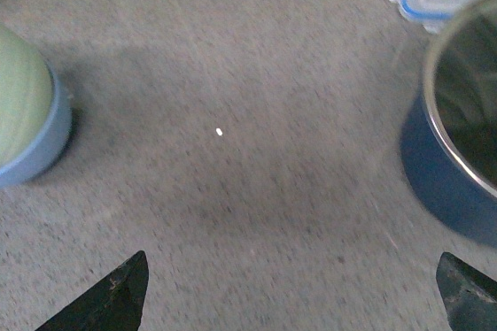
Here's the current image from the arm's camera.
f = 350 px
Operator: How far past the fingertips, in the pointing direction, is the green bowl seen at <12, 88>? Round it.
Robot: Roughly 18 cm
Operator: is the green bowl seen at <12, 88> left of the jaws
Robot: Yes
